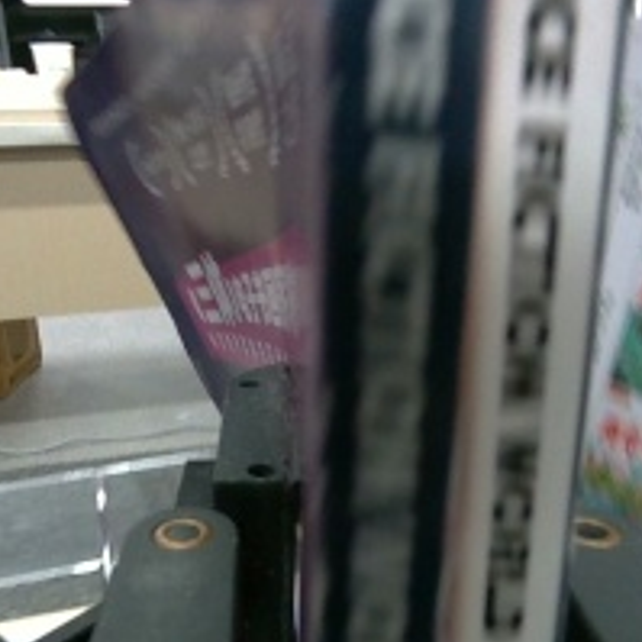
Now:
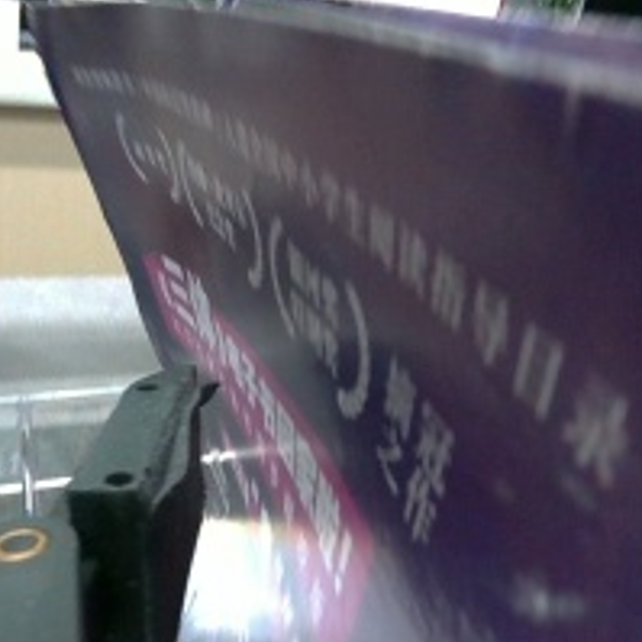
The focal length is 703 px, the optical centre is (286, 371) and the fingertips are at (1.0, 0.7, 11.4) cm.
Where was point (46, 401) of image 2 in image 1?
[114, 473]
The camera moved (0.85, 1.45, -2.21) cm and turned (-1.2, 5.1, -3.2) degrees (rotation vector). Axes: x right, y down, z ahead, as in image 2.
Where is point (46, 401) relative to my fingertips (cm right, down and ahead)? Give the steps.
Same point in image 1: (114, 473)
Lens distortion: small
Without the rotation = (114, 473) rotated by (1.2, -5.1, 3.2) degrees = (41, 449)
Parallax in y = 449 - 401 = 48 px
Pixels from centre = 449 - 371 = 78 px
Depth = (focal length * move down - pixels from centre * move ahead) / parallax = (703 * 1.45 - 78 * (-2.21)) / 48 = (1019.35 - (-172.38)) / 48 = 1191.73 / 48 = 24.8 cm
Right of the camera = (x - centre x) * depth / focal length = (46 - 286) * 24.8 / 703 = -8.5 cm
Down from the camera = (y - centre y) * depth / focal length = (401 - 371) * 24.8 / 703 = 1.1 cm
From the fingertips = (right, down, depth) - fingertips = (-8.5, 1.1, 24.8) - (1.0, 0.7, 11.4) = (-9.5, 0.4, 13.4) cm
If I closed now, would that point be between the fingertips? no
